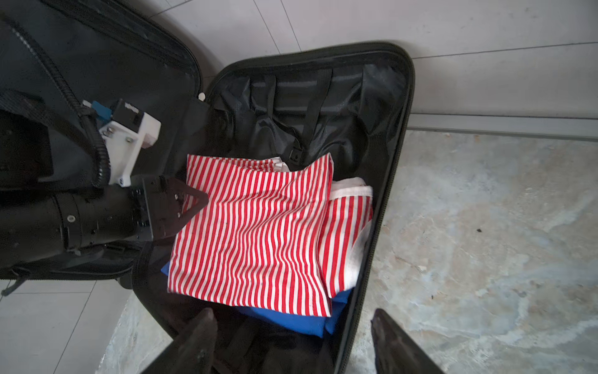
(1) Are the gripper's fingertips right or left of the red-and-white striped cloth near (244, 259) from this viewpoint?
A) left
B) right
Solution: B)
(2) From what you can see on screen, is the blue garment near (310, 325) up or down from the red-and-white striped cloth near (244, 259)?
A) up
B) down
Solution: B)
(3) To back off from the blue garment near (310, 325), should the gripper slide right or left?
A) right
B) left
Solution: B)
